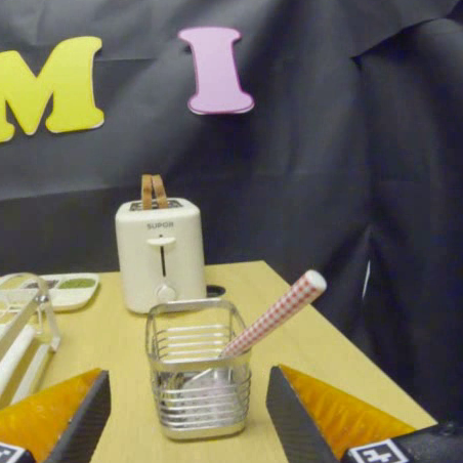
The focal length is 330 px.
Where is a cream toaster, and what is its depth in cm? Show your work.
Position in the image: (159, 232)
Edge pixels: (118, 258), (202, 251)
Size in pixels = sqrt((202 - 118)^2 + (258 - 251)^2) = 84 px
Real size ≈ 11.6 cm
Depth = focal length * real size / size in pixels = 330 * 11.6 / 84 = 45.6 cm
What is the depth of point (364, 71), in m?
0.717
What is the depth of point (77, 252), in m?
0.769
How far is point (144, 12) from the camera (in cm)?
67.0
